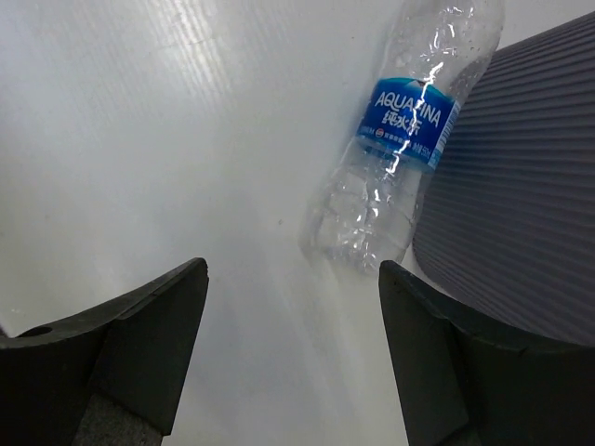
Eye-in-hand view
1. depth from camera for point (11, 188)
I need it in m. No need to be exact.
0.22 metres.
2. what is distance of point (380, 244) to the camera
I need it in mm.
277 millimetres.
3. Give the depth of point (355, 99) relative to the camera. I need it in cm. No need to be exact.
27 centimetres.
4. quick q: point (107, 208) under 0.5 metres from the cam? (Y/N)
Y.
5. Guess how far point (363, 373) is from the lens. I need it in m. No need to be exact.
0.32 metres.
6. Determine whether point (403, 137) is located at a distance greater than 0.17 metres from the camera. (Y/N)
Y.
